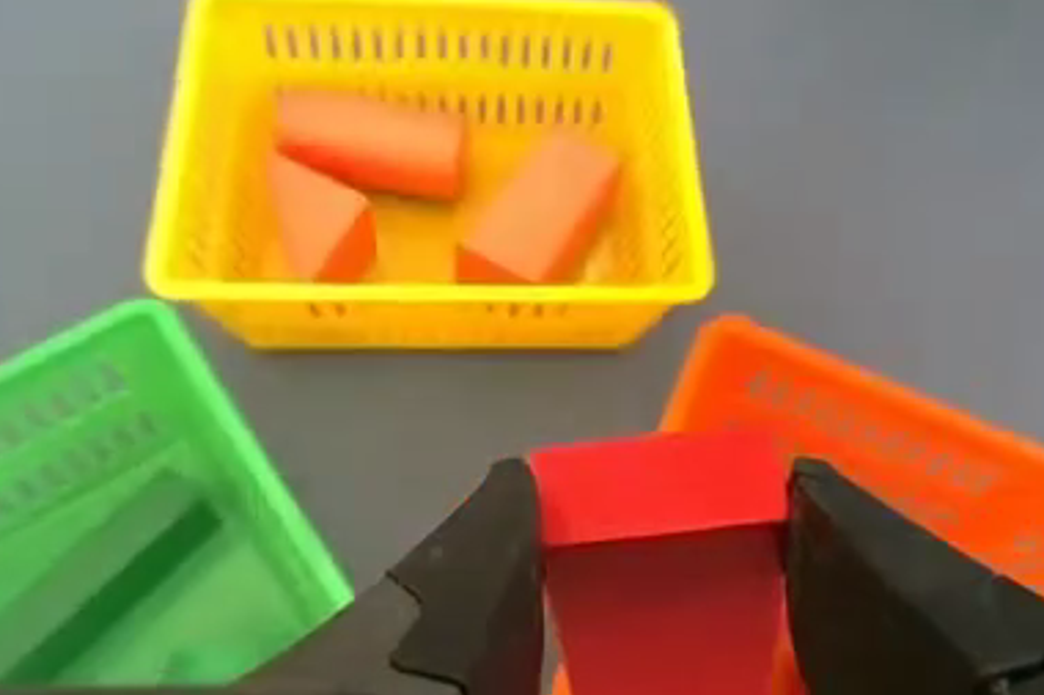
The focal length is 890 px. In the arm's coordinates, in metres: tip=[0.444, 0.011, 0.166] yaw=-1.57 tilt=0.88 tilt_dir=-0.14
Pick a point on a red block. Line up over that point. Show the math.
Red block: at (652, 498)
Spot straight below the gripper: (663, 517)
Offset right in the image ≈ -0.002 m
Offset up in the image ≈ 0.001 m
Image right, in the arm's axes = (cos(yaw), sin(yaw)) = (cos(-1.57), sin(-1.57)) = (0.001, -1.000)
Image up, in the arm's axes = (-sin(yaw), cos(yaw)) = (1.000, 0.001)
Move = offset right × image right + offset up × image up = -0.002 × (0.001, -1.000) + 0.001 × (1.000, 0.001) = (0.001, 0.002) m
Target = tip + move = (0.444, 0.011) + (0.001, 0.002) = (0.445, 0.013) m
Length of the move = √(0.001² + 0.002²) = 0.002 m
Lined up to begin with (within 0.02 m)? 0.002 < 0.02, so yes
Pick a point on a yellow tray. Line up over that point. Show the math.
Yellow tray: at (424, 295)
Spot straight below the gripper: (663, 517)
Offset right in the image ≈ -0.036 m
Offset up in the image ≈ 0.104 m
Image right, in the arm's axes = (cos(yaw), sin(yaw)) = (cos(-1.57), sin(-1.57)) = (0.001, -1.000)
Image up, in the arm's axes = (-sin(yaw), cos(yaw)) = (1.000, 0.001)
Move = offset right × image right + offset up × image up = -0.036 × (0.001, -1.000) + 0.104 × (1.000, 0.001) = (0.104, 0.036) m
Target = tip + move = (0.444, 0.011) + (0.104, 0.036) = (0.548, 0.047) m
Length of the move = √(0.104² + 0.036²) = 0.110 m
Lined up to begin with (within 0.02 m)? 0.110 ≥ 0.02, so no
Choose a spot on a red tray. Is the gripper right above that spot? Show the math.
Red tray: at (905, 471)
Spot straight below the gripper: (663, 517)
Offset right in the image ≈ 0.109 m
Offset up in the image ≈ 0.066 m
Image right, in the arm's axes = (cos(yaw), sin(yaw)) = (cos(-1.57), sin(-1.57)) = (0.001, -1.000)
Image up, in the arm's axes = (-sin(yaw), cos(yaw)) = (1.000, 0.001)
Move = offset right × image right + offset up × image up = 0.109 × (0.001, -1.000) + 0.066 × (1.000, 0.001) = (0.066, -0.109) m
Target = tip + move = (0.444, 0.011) + (0.066, -0.109) = (0.510, -0.098) m
Length of the move = √(0.066² + (-0.109)²) = 0.127 m
Lined up (within 0.02 m)? 0.127 ≥ 0.02, so no
